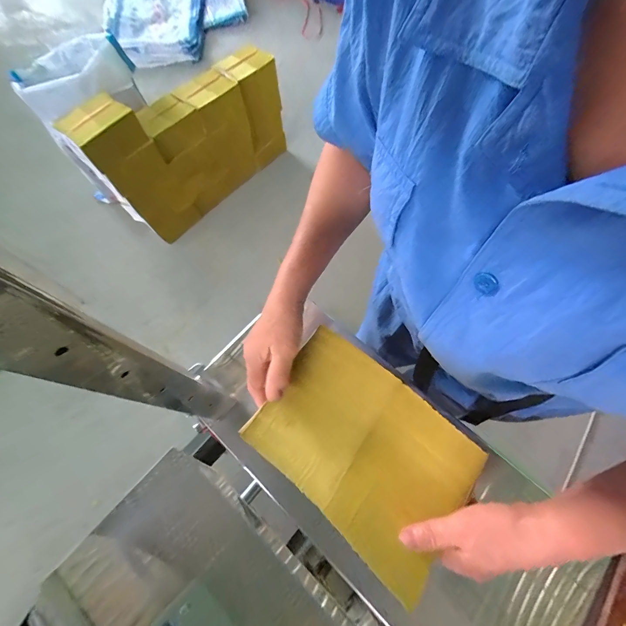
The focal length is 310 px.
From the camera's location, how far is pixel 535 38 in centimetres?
12.7

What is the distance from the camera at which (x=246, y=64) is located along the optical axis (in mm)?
1317

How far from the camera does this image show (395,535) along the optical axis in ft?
0.972

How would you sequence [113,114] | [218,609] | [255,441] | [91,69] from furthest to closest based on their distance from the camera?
[91,69] > [113,114] > [218,609] > [255,441]

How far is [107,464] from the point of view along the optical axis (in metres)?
1.254

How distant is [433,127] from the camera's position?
0.628ft

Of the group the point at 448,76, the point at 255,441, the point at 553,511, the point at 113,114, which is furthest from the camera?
the point at 113,114

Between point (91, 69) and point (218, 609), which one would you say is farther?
point (91, 69)

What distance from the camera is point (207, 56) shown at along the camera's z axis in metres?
2.142

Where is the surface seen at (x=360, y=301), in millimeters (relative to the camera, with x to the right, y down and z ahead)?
(163, -40, 1061)

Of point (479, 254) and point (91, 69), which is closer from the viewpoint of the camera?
point (479, 254)

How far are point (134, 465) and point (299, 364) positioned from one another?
133.9 cm

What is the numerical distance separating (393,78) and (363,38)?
60 mm

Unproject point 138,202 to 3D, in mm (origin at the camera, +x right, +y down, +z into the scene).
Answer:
(-697, -444, 1228)

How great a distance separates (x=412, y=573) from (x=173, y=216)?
4.846ft

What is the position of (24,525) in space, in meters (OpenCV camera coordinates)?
(-1.001, 0.736, 1.066)

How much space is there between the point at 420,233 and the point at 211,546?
741mm

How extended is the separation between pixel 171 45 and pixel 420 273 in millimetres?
2761

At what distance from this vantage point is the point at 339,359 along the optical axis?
370mm

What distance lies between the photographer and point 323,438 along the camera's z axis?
339 millimetres

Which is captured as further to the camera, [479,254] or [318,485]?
[318,485]

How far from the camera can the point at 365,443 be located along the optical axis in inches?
13.17

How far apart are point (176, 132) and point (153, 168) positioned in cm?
16.3
